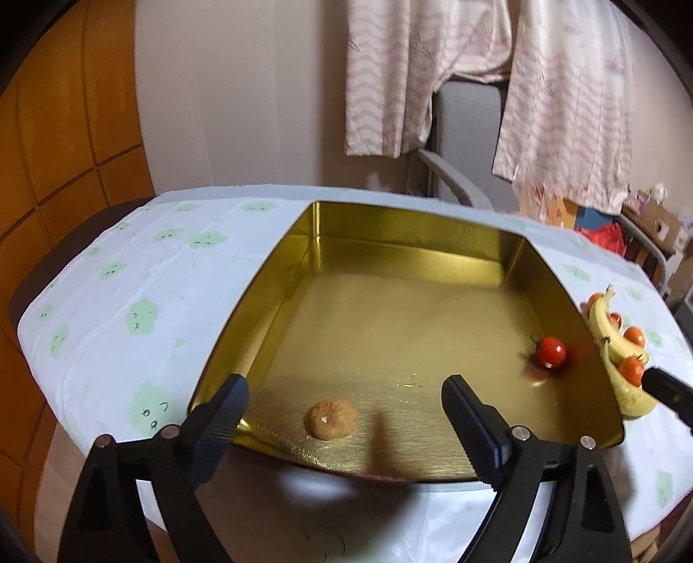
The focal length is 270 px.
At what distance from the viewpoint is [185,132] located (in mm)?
983

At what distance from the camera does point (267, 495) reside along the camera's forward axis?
0.123 meters

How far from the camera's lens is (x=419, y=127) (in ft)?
2.737

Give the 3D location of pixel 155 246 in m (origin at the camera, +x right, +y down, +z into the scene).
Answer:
(-0.305, -0.091, 0.345)

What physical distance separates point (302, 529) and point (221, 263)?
28.7 centimetres

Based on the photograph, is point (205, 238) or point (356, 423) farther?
point (205, 238)

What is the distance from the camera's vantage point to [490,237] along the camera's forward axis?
292 millimetres

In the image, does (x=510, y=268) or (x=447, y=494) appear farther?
(x=510, y=268)

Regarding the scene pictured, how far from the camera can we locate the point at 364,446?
0.492ft

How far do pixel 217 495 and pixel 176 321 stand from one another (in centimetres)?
17.3

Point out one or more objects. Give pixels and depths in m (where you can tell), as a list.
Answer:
- grey chair (468, 143): 0.789 m
- small round brown fruit (332, 418): 0.139 m
- green stalk (536, 341)
- shallow gold-coloured metal tin (433, 256): 0.313 m

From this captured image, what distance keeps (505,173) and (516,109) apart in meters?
0.283

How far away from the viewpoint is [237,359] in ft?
0.568

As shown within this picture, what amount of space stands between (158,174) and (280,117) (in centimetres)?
80.4

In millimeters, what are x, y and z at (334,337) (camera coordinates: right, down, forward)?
(-8, 29, 215)

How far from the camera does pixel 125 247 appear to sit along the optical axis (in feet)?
1.179

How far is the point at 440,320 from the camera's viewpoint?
23.4 cm

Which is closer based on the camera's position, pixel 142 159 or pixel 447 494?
pixel 447 494
